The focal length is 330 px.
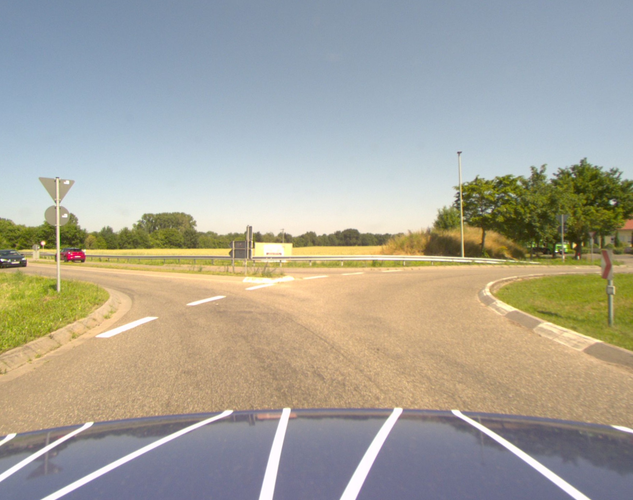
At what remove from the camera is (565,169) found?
3804 cm

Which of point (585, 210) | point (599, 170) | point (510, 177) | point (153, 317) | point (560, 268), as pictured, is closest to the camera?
point (153, 317)

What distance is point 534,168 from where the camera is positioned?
98.9 feet

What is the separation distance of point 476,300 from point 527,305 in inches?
45.7

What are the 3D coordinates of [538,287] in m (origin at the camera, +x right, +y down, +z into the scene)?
(7.68, 1.30, 12.35)

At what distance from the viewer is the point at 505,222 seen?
28191mm

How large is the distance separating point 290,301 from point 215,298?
2.55 metres

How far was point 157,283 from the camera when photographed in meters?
14.3

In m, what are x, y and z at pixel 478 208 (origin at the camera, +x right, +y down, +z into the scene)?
(15.19, -4.00, 32.96)

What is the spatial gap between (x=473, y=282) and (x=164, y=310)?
1167 centimetres

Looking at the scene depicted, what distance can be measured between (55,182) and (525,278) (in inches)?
713

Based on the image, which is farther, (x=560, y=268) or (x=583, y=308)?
(x=560, y=268)

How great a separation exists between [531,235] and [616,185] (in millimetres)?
11585

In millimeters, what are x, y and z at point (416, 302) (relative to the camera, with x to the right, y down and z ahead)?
(2627, 1418, 9178)

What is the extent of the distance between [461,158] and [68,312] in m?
24.1

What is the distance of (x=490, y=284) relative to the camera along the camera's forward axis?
13116 mm

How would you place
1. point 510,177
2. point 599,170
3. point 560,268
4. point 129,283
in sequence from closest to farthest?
point 129,283 < point 560,268 < point 510,177 < point 599,170

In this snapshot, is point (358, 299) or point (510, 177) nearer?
point (358, 299)

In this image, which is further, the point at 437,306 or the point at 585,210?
the point at 585,210

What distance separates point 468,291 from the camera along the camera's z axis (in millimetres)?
11065

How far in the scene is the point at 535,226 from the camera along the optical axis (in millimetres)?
29711

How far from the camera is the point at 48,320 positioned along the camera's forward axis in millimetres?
6444

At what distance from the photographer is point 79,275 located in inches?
719
